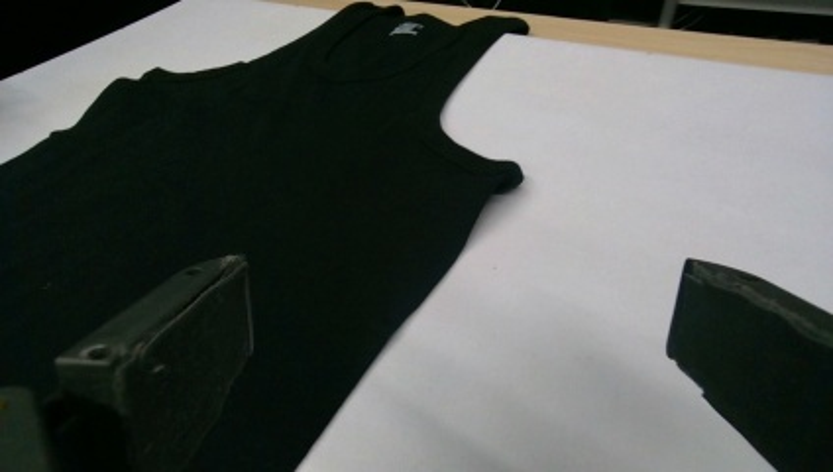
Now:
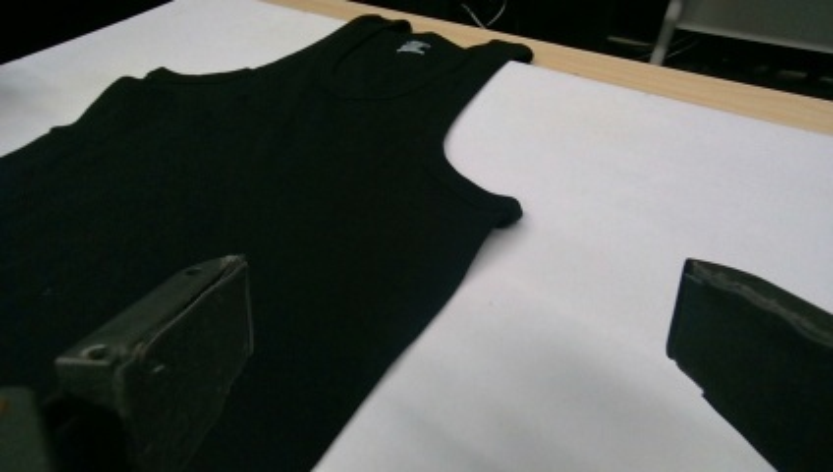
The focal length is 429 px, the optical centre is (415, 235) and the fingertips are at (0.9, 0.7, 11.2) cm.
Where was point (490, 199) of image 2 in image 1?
[489, 165]
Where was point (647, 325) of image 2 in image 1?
[650, 299]
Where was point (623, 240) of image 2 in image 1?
[629, 198]
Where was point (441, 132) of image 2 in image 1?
[437, 106]
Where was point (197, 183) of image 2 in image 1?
[193, 173]
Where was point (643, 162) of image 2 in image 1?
[647, 119]
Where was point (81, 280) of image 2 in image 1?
[80, 273]
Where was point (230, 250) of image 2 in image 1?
[229, 247]
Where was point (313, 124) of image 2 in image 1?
[307, 109]
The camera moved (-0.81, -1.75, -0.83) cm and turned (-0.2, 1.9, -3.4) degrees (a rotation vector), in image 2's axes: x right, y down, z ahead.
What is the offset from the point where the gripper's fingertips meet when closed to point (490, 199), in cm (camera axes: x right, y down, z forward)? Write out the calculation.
Same point in image 1: (489, 165)
Lens distortion: small
Without the rotation = (489, 165) rotated by (0.2, -1.9, 3.4) degrees = (479, 168)
Disparity in y = 168 - 199 = -31 px
Pixels from centre = 168 - 235 = -67 px
Depth = (focal length * move down - pixels from centre * move ahead) / disparity = (429 * (-1.75) - (-67) * (-0.83)) / (-31) = (-750.75 - 55.61) / (-31) = -806.36 / (-31) = 26.0 cm
Right of the camera = (x - centre x) * depth / focal length = (490 - 415) * 26.0 / 429 = 4.5 cm
Down from the camera = (y - centre y) * depth / focal length = (199 - 235) * 26.0 / 429 = -2.2 cm
Offset = (right, down, depth) - fingertips = (4.5, -2.2, 26.0) - (0.9, 0.7, 11.2) = (3.6, -2.9, 14.8) cm
If I closed now, would that point be between the fingertips? no
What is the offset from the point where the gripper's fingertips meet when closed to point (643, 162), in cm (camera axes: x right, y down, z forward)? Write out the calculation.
Same point in image 1: (647, 119)
Lens distortion: small
Without the rotation = (647, 119) rotated by (0.2, -1.9, 3.4) degrees = (635, 133)
Disparity in y = 133 - 162 = -29 px
Pixels from centre = 133 - 235 = -102 px
Depth = (focal length * move down - pixels from centre * move ahead) / disparity = (429 * (-1.75) - (-102) * (-0.83)) / (-29) = (-750.75 - 84.66) / (-29) = -835.41 / (-29) = 28.8 cm
Right of the camera = (x - centre x) * depth / focal length = (643 - 415) * 28.8 / 429 = 15.3 cm
Down from the camera = (y - centre y) * depth / focal length = (162 - 235) * 28.8 / 429 = -4.9 cm
Offset = (right, down, depth) - fingertips = (15.3, -4.9, 28.8) - (0.9, 0.7, 11.2) = (14.4, -5.6, 17.6) cm
If I closed now, would that point be between the fingertips? no
